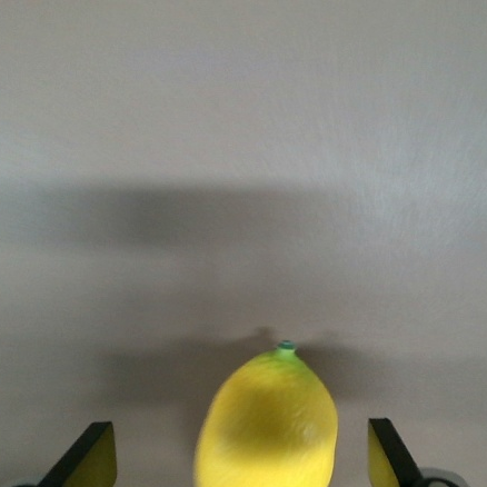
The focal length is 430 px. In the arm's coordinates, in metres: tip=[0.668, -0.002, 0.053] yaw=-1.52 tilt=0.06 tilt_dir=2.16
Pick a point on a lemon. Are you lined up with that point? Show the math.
Lemon: pixel (264, 460)
Going straight down, the gripper lands at: (244, 417)
Error right in the picture ≈ 0.008 m
Error up in the picture ≈ -0.013 m
Picture right, in the arm's axes = (cos(yaw), sin(yaw)) = (cos(-1.52), sin(-1.52)) = (0.051, -0.999)
Picture up, in the arm's axes = (-sin(yaw), cos(yaw)) = (0.999, 0.051)
Move = error right × picture right + error up × picture up = 0.008 × (0.051, -0.999) + (-0.013) × (0.999, 0.051) = (-0.013, -0.009) m
Target = tip + move = (0.668, -0.002) + (-0.013, -0.009) = (0.655, -0.011) m
Distance to move = √((-0.013)² + (-0.009)²) = 0.016 m
Lined up (within 0.02 m)? 0.016 < 0.02, so yes
